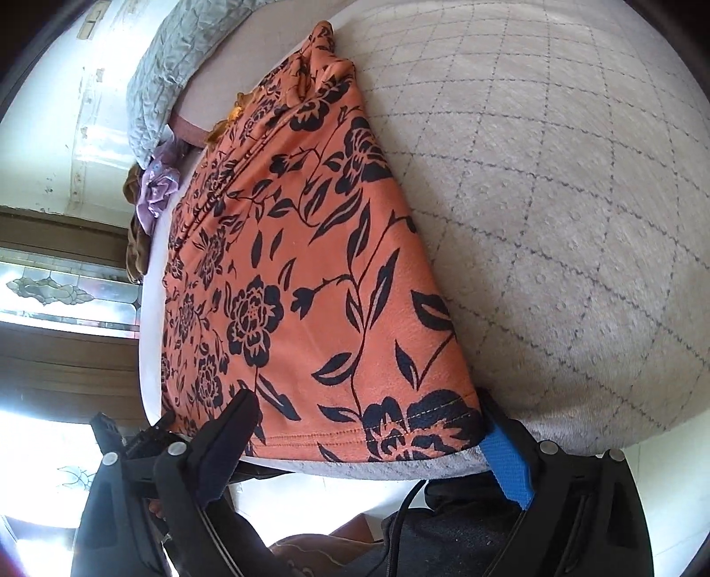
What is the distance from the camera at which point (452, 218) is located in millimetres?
137

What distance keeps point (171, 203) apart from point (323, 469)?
81.4 cm

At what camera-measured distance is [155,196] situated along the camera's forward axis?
59.0 centimetres

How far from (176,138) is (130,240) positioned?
444mm

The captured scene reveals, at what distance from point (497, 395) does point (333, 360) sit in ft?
0.282

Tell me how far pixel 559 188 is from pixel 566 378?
0.092 metres

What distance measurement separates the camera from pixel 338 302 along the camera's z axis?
149 millimetres

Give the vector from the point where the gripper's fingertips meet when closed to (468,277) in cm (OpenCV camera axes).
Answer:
(5.4, -5.3, 0.0)

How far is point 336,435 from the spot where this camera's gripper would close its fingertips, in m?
0.033

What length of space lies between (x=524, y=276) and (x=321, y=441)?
0.139 m

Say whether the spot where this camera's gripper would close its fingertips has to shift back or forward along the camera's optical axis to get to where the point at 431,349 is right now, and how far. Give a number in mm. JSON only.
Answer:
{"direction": "back", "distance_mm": 22}

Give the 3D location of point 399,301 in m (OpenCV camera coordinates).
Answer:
(0.018, -0.004, 0.121)

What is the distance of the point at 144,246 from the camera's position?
72.5 centimetres

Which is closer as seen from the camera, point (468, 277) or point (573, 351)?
point (573, 351)

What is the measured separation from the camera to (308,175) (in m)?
0.192

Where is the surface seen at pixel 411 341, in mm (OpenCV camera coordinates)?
(22, 13, 113)

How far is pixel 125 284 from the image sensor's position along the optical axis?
3.238 ft

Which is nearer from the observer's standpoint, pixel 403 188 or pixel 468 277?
pixel 468 277

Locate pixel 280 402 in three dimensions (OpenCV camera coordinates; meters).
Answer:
(-0.052, 0.061, 0.170)

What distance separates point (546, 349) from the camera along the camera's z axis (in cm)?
10.2

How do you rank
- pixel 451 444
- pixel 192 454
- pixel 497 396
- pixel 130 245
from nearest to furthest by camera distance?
pixel 192 454
pixel 451 444
pixel 497 396
pixel 130 245

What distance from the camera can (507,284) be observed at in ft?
0.382

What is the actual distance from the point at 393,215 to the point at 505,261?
2.43 inches

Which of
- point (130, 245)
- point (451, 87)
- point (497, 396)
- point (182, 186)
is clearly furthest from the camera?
point (130, 245)

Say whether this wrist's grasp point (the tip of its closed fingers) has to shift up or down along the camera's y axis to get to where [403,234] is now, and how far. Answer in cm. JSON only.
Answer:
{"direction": "up", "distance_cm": 7.4}

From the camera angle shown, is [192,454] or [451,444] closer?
[192,454]

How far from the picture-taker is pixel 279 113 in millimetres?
233
